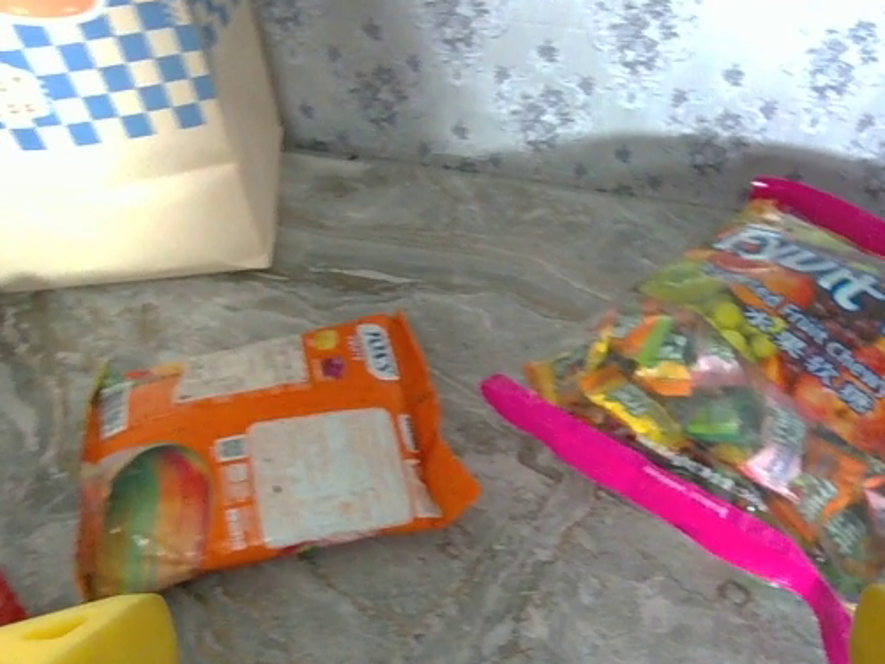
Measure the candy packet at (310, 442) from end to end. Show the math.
Physical size ≈ 15.3 cm
Edge pixels: (83, 491), (439, 415)
Apparent size = sqrt((439 - 83)^2 + (491 - 415)^2) = 364 px
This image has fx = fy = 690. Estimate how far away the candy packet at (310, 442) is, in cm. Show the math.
Depth = focal length * physical size / apparent size = 690 * 15.3 / 364 = 29.0 cm
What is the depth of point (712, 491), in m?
0.282
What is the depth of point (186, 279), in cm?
40.7
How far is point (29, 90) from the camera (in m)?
0.297
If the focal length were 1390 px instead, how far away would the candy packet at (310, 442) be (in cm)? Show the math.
Depth = focal length * physical size / apparent size = 1390 * 15.3 / 364 = 58.4 cm
